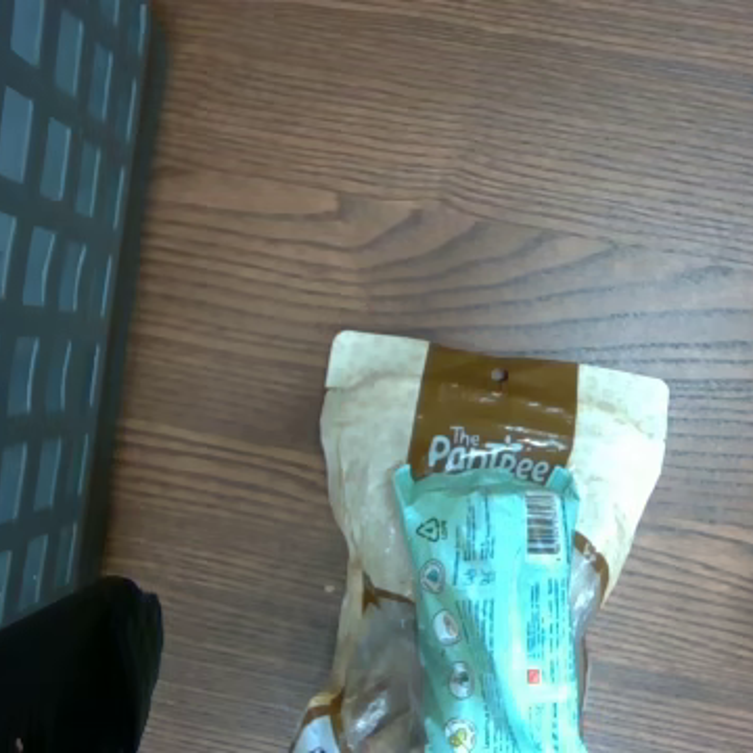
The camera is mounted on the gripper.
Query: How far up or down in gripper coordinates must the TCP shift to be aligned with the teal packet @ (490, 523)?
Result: down 4 in
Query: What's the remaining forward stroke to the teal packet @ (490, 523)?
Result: about 6 in
